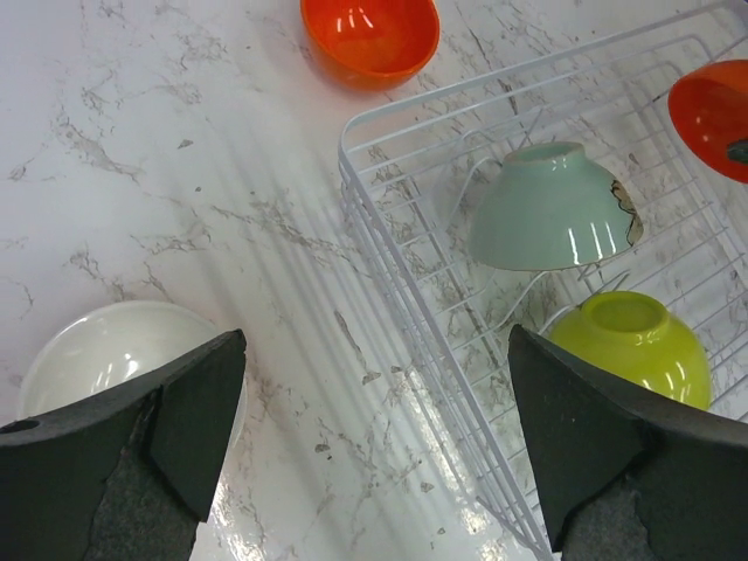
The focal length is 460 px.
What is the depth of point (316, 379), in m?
0.34
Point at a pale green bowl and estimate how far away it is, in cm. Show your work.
Position in the image: (556, 210)
Endpoints: (475, 214), (629, 197)
Apparent size = sqrt((629 - 475)^2 + (214 - 197)^2) = 155 px
Actual size: about 9.8 cm
Depth = focal length * actual size / apparent size = 460 * 9.8 / 155 = 29.1 cm
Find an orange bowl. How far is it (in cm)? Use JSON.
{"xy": [372, 43], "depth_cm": 38.5}
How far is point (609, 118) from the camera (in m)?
0.48
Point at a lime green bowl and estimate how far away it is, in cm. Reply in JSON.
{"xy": [622, 332], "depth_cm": 28.9}
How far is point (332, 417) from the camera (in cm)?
33.6
